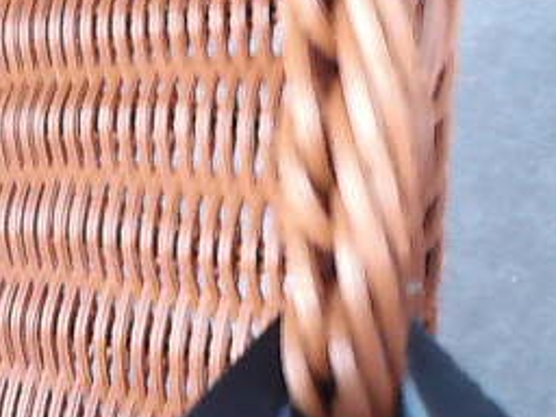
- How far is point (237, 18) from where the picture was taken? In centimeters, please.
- 17.9 cm
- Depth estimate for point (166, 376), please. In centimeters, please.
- 18.6 cm
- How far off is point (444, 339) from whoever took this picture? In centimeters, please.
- 43.2 cm
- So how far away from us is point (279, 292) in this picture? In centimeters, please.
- 16.7 cm
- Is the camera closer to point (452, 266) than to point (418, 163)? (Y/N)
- N
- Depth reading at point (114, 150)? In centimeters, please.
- 19.8 cm
